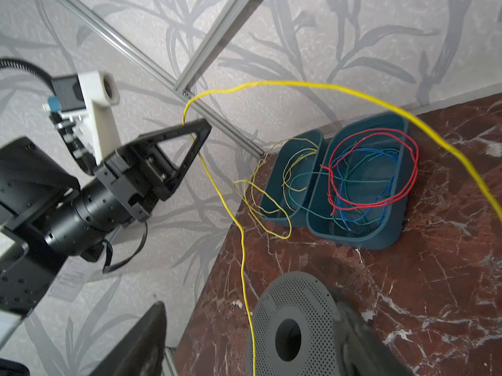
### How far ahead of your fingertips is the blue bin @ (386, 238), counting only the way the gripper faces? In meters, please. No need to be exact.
0.22 m

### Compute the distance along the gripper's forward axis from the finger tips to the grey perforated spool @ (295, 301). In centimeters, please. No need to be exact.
20 cm

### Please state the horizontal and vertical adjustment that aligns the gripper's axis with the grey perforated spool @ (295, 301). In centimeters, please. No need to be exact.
right 9 cm and down 27 cm

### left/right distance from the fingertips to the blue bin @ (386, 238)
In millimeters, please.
right 219 mm

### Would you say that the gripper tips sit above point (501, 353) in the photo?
yes

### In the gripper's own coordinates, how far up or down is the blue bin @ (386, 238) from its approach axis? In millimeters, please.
down 155 mm

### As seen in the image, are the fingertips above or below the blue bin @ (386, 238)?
below

